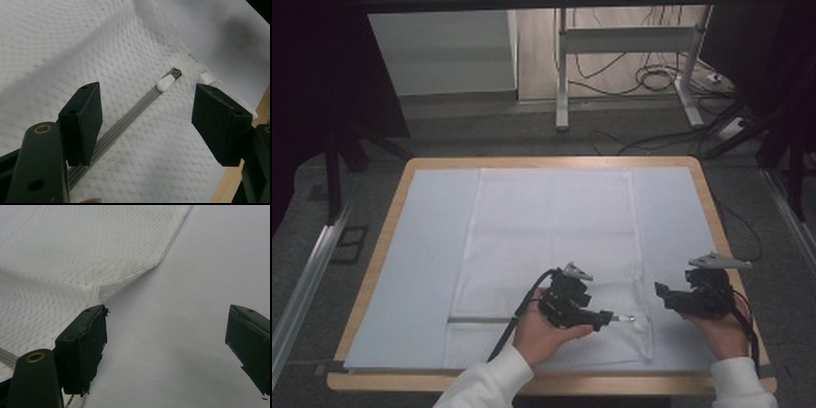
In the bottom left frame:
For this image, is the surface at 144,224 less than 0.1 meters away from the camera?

nope

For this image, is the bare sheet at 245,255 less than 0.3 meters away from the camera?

yep

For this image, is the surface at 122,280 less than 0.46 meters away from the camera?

yep

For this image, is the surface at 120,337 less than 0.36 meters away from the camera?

yep

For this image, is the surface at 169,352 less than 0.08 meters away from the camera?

nope

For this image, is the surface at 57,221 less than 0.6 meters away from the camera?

yep

